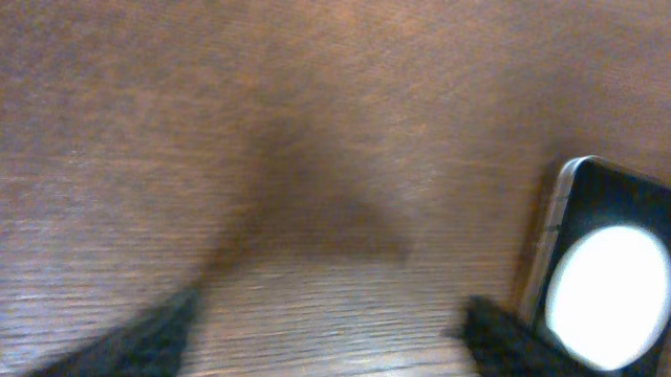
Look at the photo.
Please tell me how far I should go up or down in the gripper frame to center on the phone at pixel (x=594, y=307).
25 millimeters down

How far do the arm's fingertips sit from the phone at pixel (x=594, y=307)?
roughly 106 millimeters

